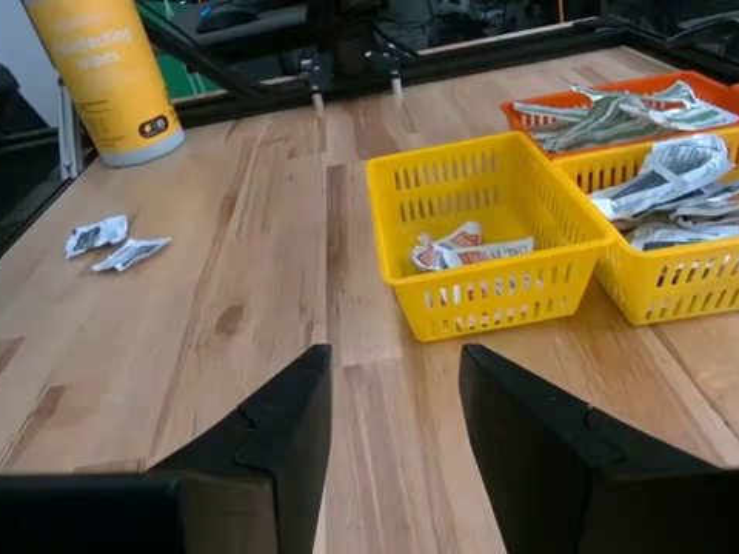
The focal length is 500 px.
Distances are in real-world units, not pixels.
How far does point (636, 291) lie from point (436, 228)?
0.159 m

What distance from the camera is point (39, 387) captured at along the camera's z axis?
1.009ft

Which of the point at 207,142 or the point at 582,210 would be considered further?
the point at 207,142

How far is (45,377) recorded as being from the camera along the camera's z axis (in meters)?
0.313

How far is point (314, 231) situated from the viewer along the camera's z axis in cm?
40.7

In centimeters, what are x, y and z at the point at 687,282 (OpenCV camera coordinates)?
(15.4, 0.3, 24.6)

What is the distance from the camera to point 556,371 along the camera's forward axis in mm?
256

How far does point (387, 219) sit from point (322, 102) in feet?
1.252

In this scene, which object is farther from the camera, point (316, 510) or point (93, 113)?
point (93, 113)

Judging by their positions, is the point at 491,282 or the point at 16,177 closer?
the point at 491,282

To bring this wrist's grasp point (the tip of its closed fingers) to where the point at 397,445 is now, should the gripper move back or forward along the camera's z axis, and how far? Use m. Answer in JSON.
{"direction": "forward", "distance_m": 0.125}

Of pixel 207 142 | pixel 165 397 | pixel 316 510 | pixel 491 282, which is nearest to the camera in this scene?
pixel 316 510

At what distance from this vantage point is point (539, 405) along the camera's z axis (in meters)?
0.076

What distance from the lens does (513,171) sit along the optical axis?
36.4cm

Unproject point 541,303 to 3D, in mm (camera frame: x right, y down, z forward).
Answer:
(90, 14, 267)

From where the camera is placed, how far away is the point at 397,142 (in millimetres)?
529

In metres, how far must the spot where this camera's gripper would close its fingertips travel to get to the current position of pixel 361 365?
0.174

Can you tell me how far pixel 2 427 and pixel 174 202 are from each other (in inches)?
10.49

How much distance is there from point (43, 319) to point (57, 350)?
5.0 centimetres

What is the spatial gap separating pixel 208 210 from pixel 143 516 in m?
0.461

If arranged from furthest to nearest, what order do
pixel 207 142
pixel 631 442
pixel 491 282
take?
pixel 207 142 → pixel 491 282 → pixel 631 442

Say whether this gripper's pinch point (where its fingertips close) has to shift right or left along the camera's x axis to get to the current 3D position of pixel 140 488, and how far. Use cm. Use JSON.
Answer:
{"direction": "left", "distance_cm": 2.3}

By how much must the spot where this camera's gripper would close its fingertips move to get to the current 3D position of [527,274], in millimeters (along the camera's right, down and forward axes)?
(71, -20, 141)

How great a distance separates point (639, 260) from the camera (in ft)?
0.776

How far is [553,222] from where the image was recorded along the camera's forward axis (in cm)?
30.6

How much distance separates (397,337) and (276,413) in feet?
0.732

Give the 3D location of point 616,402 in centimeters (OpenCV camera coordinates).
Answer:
(11.5, 5.8, 23.6)
